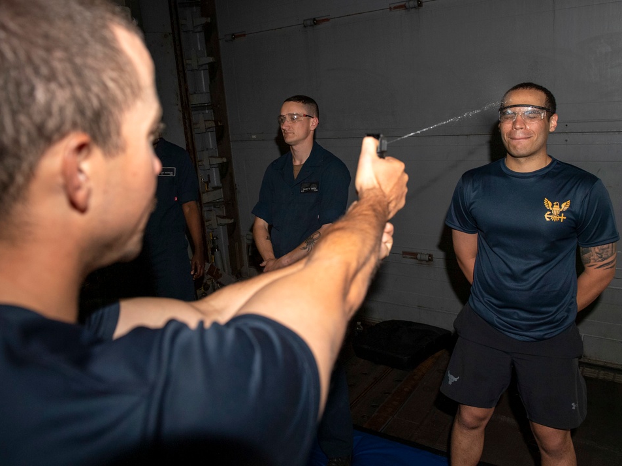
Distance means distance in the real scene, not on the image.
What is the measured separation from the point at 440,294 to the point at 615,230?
7.54ft

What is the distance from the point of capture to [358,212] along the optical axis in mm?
1292

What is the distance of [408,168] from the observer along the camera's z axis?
4.77 metres

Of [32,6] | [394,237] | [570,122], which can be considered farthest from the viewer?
[394,237]

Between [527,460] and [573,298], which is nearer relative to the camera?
[573,298]

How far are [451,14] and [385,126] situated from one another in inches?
45.5

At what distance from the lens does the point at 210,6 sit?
5.55 metres

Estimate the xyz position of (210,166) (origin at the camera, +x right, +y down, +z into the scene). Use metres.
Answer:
(-1.23, -0.82, 5.85)

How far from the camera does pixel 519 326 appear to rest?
2.75 metres

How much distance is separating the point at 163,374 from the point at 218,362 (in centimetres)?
9

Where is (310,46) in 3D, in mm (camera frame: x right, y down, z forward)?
(-3, -1987, 5063)

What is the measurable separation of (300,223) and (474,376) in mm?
1617

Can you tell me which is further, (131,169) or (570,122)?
(570,122)

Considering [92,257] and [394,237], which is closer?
[92,257]

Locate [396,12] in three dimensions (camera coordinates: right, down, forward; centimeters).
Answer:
(80, -208, 448)

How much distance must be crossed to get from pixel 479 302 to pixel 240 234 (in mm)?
3822

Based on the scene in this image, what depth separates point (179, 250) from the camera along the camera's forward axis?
4.49 metres

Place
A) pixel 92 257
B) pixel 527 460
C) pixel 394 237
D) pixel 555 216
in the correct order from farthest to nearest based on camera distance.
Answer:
pixel 394 237, pixel 527 460, pixel 555 216, pixel 92 257

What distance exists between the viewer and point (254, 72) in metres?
5.54

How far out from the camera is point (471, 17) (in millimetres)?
4133

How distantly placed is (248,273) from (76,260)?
535cm

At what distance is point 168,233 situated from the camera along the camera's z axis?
439cm

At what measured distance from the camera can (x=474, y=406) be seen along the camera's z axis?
2845mm
